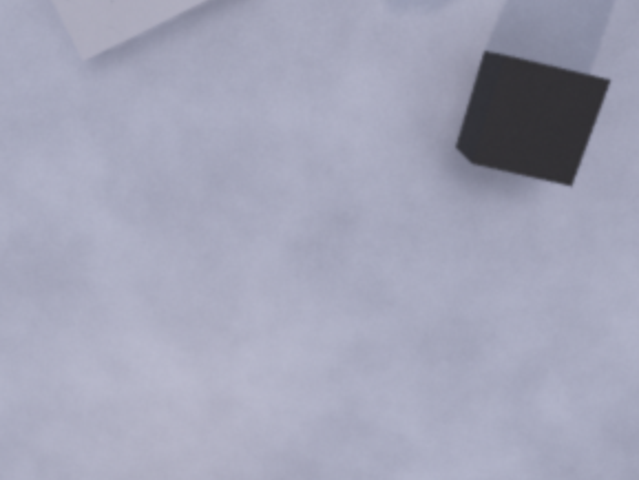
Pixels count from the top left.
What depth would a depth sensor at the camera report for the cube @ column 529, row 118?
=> Roughly 247 millimetres
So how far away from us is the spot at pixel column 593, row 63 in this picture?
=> Roughly 276 millimetres
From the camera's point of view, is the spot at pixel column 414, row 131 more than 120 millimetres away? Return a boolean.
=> True
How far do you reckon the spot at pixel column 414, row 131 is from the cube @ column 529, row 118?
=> Roughly 48 millimetres
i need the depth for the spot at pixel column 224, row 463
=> Roughly 321 millimetres
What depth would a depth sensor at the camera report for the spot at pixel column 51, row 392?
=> Roughly 312 millimetres
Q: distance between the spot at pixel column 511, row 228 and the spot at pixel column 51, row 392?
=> Roughly 203 millimetres
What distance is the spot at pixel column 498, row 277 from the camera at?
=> Roughly 297 millimetres
